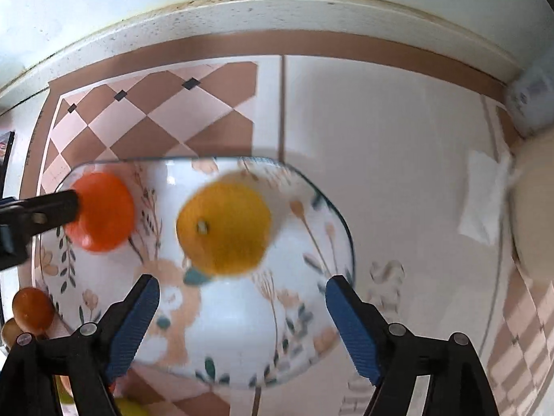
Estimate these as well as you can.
> Measure the width of the yellow lemon at (224, 222) from the image. No need to be exact. Tell me briefly.
0.05 meters
> Roughly how far is the floral oval tray at (253, 329) from the yellow lemon at (224, 222) in the actual scene? No need to be exact. Tell me briefly.
My estimate is 0.09 meters.
